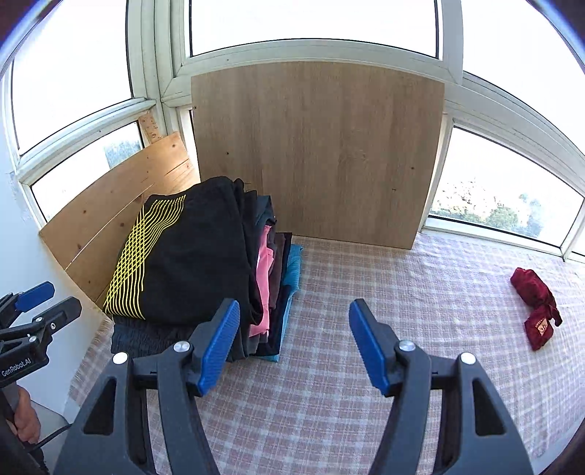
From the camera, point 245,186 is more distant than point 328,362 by 15.7 cm.
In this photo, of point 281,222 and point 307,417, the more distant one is point 281,222.
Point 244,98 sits 40.1 cm from the camera.
